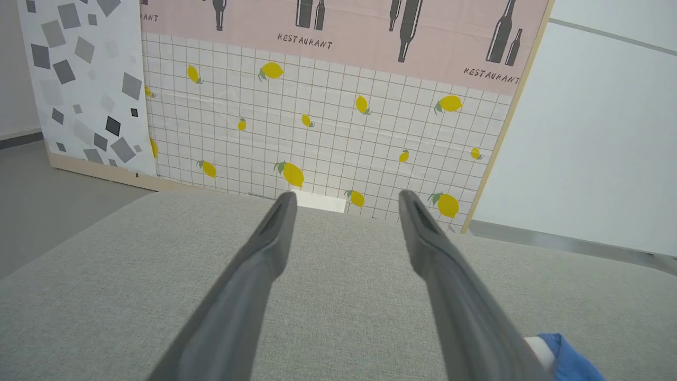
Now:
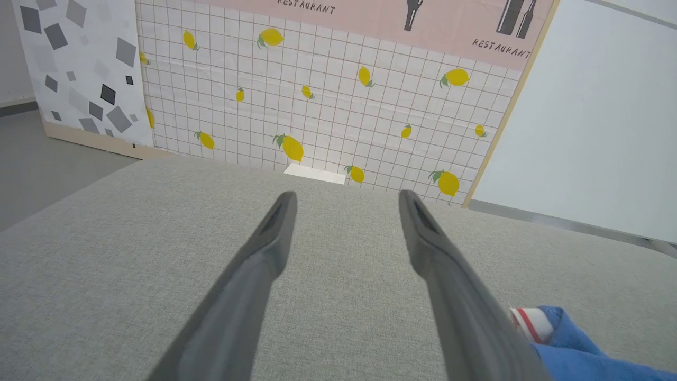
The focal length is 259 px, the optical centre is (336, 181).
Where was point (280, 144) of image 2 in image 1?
[281, 170]
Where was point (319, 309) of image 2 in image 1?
[325, 347]
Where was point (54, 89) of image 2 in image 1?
[60, 121]
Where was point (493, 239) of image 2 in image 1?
[493, 267]
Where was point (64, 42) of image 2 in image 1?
[72, 77]
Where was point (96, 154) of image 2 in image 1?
[99, 183]
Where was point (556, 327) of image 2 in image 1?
[557, 354]
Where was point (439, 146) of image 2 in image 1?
[436, 169]
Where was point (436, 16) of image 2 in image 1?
[428, 48]
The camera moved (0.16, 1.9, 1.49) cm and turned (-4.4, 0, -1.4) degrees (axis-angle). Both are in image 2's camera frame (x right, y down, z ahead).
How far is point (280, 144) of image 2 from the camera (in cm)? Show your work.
Same point in image 1: (281, 170)
Lens distortion: small
With the camera's turn undone = (281, 170) rotated by (4.4, 0, 1.4) degrees = (281, 149)
Shift in y = 149 - 144 = 5 px, too small to triangulate
Depth by eye ≈ 97.4 cm
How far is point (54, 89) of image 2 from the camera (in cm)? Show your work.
Same point in image 1: (60, 121)
Lens distortion: too large to triangulate
Depth by eye ≈ 99.9 cm
